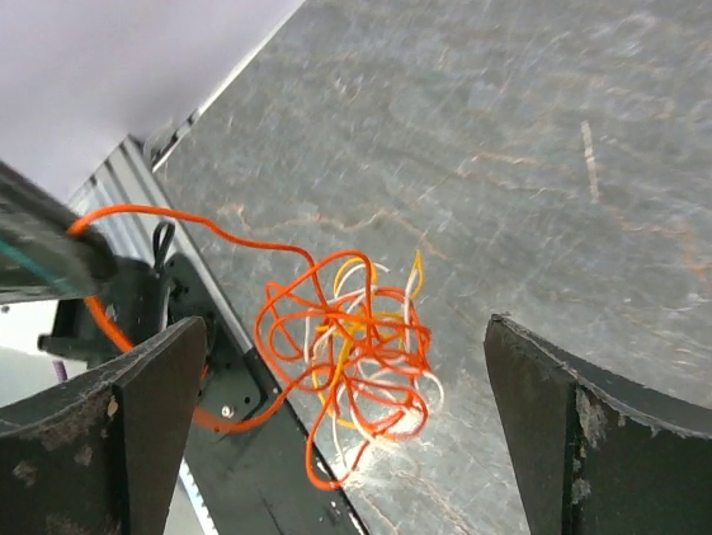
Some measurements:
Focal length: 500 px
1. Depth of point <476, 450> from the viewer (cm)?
35.3
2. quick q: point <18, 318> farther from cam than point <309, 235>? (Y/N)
N.
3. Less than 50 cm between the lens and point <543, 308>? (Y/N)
Y.
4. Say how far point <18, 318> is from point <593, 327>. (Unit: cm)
40.5
